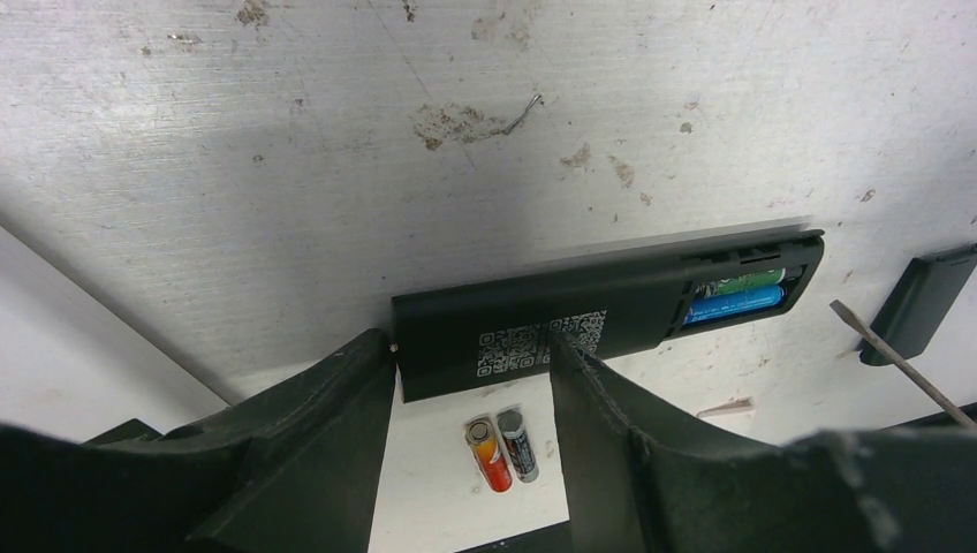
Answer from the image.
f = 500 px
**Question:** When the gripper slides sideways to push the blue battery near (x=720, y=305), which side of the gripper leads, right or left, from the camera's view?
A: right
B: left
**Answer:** A

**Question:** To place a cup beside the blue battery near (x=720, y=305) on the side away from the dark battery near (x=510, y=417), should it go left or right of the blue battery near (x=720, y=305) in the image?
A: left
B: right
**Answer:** B

